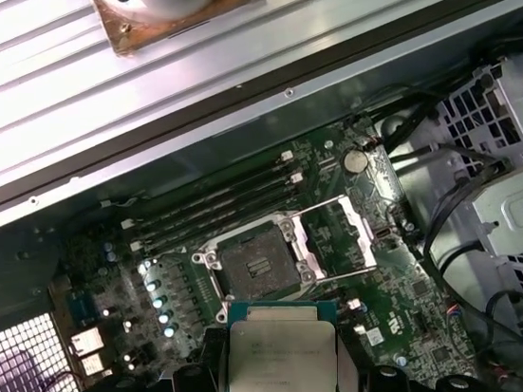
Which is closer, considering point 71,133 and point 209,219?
point 209,219

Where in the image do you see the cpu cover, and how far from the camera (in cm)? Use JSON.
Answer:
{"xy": [342, 234], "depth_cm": 32.9}

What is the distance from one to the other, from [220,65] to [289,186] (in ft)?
0.448

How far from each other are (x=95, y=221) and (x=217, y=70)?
17.8 centimetres

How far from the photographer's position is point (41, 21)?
0.365 m

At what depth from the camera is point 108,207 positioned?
301mm

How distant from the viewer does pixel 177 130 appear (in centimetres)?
18.7

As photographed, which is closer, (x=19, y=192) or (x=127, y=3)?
(x=19, y=192)

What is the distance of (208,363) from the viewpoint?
12.2cm

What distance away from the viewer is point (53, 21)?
365 mm

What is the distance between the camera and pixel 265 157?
1.088 feet

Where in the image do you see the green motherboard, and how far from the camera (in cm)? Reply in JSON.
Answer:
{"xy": [395, 316], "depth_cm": 32.4}

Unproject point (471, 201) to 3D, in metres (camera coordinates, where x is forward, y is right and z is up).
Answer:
(0.250, 0.141, -0.004)

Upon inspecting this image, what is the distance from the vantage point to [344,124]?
33.4 centimetres

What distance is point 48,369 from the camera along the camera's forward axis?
10.50 inches

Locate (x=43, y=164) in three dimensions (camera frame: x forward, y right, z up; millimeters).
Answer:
(354, -207, 30)

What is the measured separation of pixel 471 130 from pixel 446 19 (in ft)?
0.497

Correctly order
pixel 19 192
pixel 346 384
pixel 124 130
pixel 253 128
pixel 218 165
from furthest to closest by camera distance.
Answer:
pixel 124 130 > pixel 218 165 > pixel 253 128 > pixel 19 192 > pixel 346 384

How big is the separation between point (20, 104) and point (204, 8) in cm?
19.9
